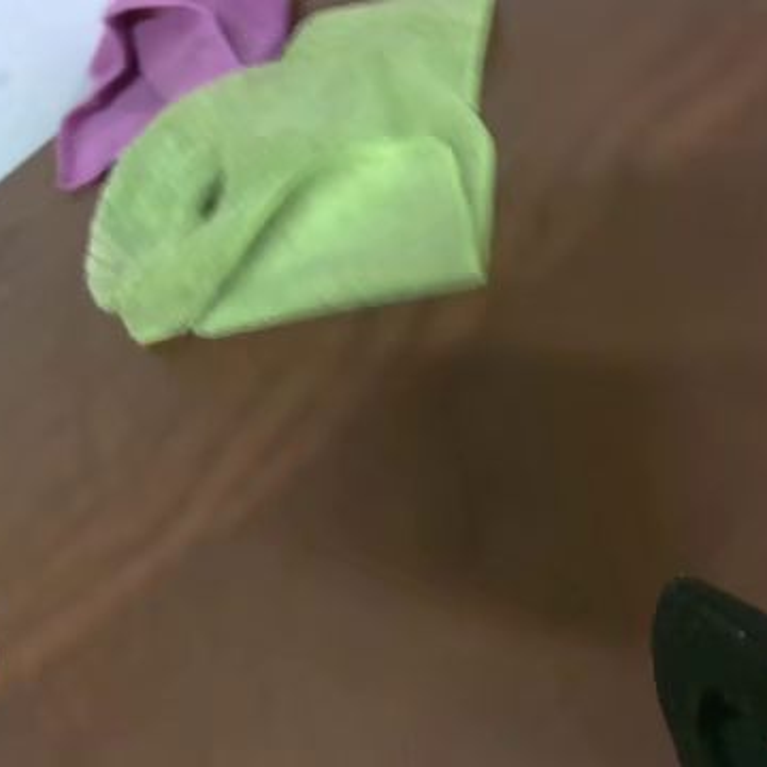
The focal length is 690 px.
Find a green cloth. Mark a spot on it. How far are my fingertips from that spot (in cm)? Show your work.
Where the fingertips would meet: at (307, 634), depth ≈ 9.5 cm
Green cloth: at (295, 205), depth ≈ 30.4 cm
Forward = object depth − fingertip depth = 30.4 − 9.5 = 20.9 cm
Right of the fingertips ≈ -0.6 cm
Down from the fingertips ≈ -11.2 cm
Straight-line distance = √(forward² + right² + down²) = √(20.9² + (-0.6)² + (-11.2)²) = 23.7 cm
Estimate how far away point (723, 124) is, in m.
0.264
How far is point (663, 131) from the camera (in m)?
0.274
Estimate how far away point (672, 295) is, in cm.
24.0
